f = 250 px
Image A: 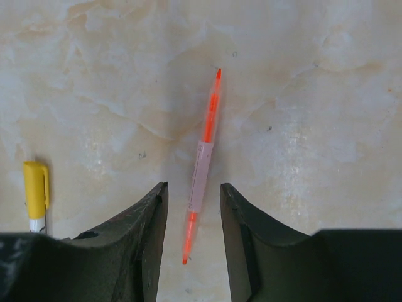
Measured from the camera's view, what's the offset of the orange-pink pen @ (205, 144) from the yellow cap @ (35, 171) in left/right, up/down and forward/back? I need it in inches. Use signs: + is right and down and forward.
[+4.7, -0.7, -0.2]
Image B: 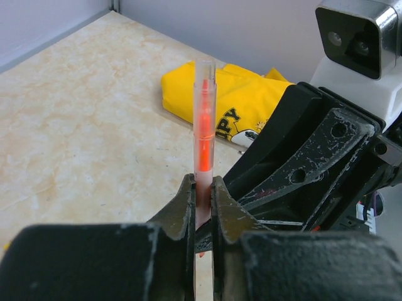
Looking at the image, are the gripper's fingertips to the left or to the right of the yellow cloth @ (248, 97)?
left
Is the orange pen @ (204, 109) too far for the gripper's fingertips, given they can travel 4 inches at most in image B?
nope
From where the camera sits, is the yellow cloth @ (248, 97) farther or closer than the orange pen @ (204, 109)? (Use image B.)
farther
